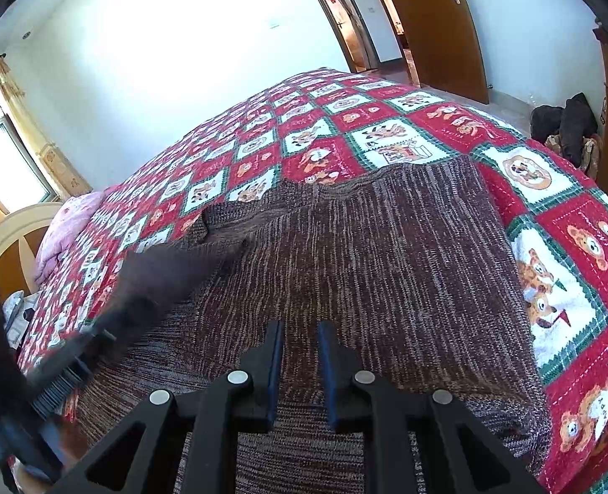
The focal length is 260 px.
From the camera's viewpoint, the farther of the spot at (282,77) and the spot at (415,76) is the spot at (415,76).
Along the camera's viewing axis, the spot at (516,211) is 129 millimeters out.
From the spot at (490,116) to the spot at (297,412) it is 389 millimeters.
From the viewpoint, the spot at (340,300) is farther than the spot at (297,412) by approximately 31 millimeters.
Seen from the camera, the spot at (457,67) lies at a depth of 1474 millimeters.
